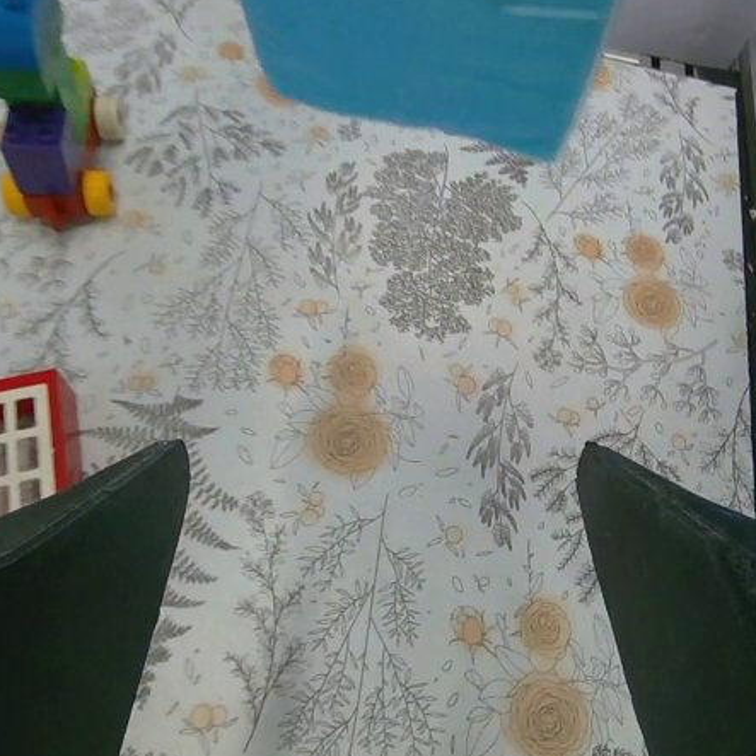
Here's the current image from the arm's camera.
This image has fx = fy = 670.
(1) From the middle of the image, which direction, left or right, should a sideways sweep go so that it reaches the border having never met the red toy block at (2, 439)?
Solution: right
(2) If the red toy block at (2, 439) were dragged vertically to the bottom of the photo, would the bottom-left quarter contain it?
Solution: yes
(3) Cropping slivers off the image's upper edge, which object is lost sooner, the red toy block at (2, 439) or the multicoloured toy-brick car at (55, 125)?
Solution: the multicoloured toy-brick car
